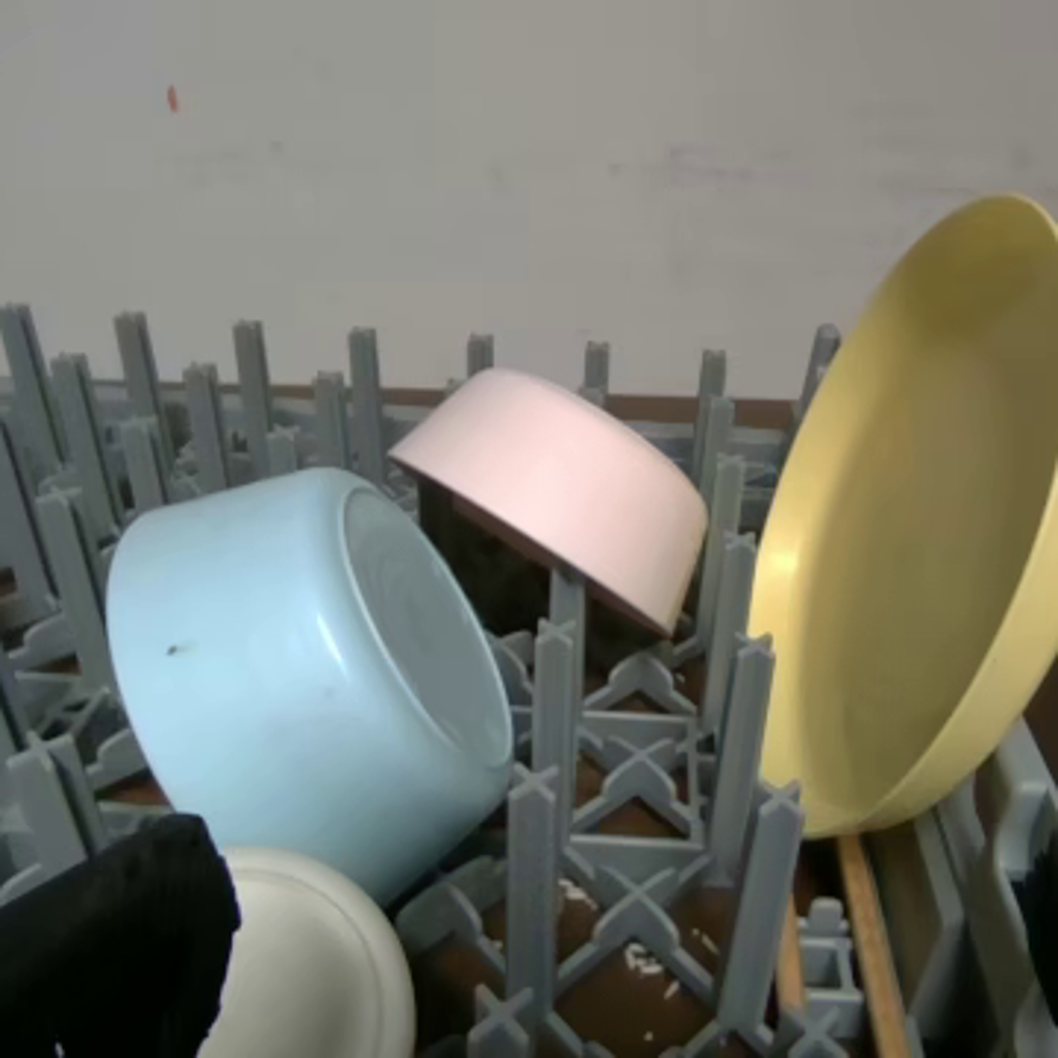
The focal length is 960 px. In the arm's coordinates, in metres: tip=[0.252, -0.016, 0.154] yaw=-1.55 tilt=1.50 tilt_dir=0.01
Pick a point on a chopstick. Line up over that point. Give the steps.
Chopstick: at (877, 941)
Where the gripper would land: below the picture
Gap right in the picture: about 0.078 m
Gap up in the picture: about 0.099 m
Picture right, in the arm's axes = (cos(yaw), sin(yaw)) = (cos(-1.55), sin(-1.55)) = (0.021, -1.000)
Picture up, in the arm's axes = (-sin(yaw), cos(yaw)) = (1.000, 0.021)
Move = gap right * picture right + gap up * picture up = 0.078 * (0.021, -1.000) + 0.099 * (1.000, 0.021) = (0.101, -0.076) m
New position = tip + move = (0.252, -0.016) + (0.101, -0.076) = (0.353, -0.092) m
Distance to move = sqrt(0.101^2 + (-0.076)^2) = 0.126 m
Lined up before the move (within 0.02 m)? 0.126 >= 0.02, so no
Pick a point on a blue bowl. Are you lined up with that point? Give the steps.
Blue bowl: at (298, 677)
Where the gripper would land: below the picture
Gap right in the picture: about -0.064 m
Gap up in the picture: about 0.090 m
Picture right, in the arm's axes = (cos(yaw), sin(yaw)) = (cos(-1.55), sin(-1.55)) = (0.021, -1.000)
Picture up, in the arm's axes = (-sin(yaw), cos(yaw)) = (1.000, 0.021)
Move = gap right * picture right + gap up * picture up = -0.064 * (0.021, -1.000) + 0.090 * (1.000, 0.021) = (0.089, 0.066) m
New position = tip + move = (0.252, -0.016) + (0.089, 0.066) = (0.341, 0.050) m
Distance to move = sqrt(0.089^2 + 0.066^2) = 0.111 m
Lined up (within 0.02 m)? 0.111 >= 0.02, so no
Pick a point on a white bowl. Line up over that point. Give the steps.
White bowl: at (559, 492)
Where the gripper would land: below the picture
Gap right in the picture: about -0.016 m
Gap up in the picture: about 0.190 m
Picture right, in the arm's axes = (cos(yaw), sin(yaw)) = (cos(-1.55), sin(-1.55)) = (0.021, -1.000)
Picture up, in the arm's axes = (-sin(yaw), cos(yaw)) = (1.000, 0.021)
Move = gap right * picture right + gap up * picture up = -0.016 * (0.021, -1.000) + 0.190 * (1.000, 0.021) = (0.190, 0.020) m
New position = tip + move = (0.252, -0.016) + (0.190, 0.020) = (0.442, 0.004) m
Distance to move = sqrt(0.190^2 + 0.020^2) = 0.191 m
Lined up before the move (within 0.02 m)? 0.191 >= 0.02, so no
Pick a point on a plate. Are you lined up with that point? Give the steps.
Plate: at (947, 559)
Where the gripper would land: below the picture
Gap right in the picture: about 0.094 m
Gap up in the picture: about 0.161 m
Picture right, in the arm's axes = (cos(yaw), sin(yaw)) = (cos(-1.55), sin(-1.55)) = (0.021, -1.000)
Picture up, in the arm's axes = (-sin(yaw), cos(yaw)) = (1.000, 0.021)
Move = gap right * picture right + gap up * picture up = 0.094 * (0.021, -1.000) + 0.161 * (1.000, 0.021) = (0.163, -0.091) m
New position = tip + move = (0.252, -0.016) + (0.163, -0.091) = (0.415, -0.107) m
Distance to move = sqrt(0.163^2 + (-0.091)^2) = 0.187 m
Lined up (within 0.02 m)? 0.187 >= 0.02, so no
